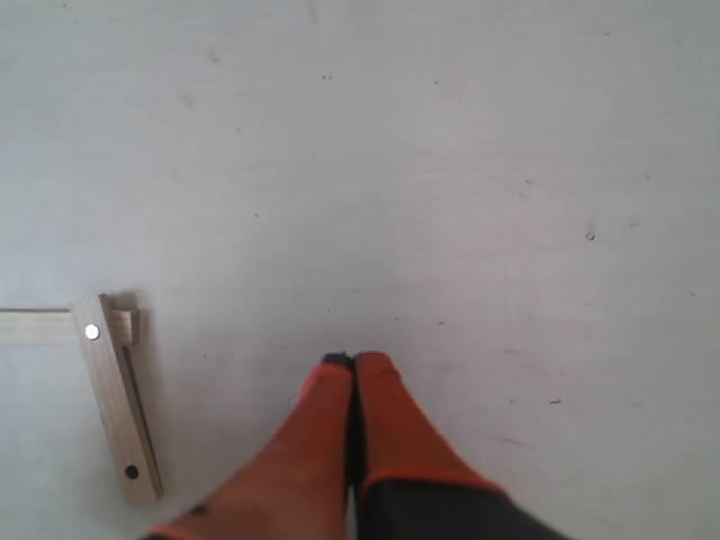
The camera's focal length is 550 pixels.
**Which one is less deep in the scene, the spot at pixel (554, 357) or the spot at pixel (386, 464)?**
the spot at pixel (386, 464)

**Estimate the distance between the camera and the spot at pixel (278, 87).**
approximately 28.3 cm

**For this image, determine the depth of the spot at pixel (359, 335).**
approximately 27.6 cm

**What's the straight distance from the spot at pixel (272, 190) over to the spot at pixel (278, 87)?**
approximately 5.3 cm

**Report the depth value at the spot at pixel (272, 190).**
approximately 28.4 cm

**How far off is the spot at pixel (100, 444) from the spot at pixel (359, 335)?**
approximately 15.2 cm

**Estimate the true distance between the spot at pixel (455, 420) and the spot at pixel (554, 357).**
approximately 5.6 cm

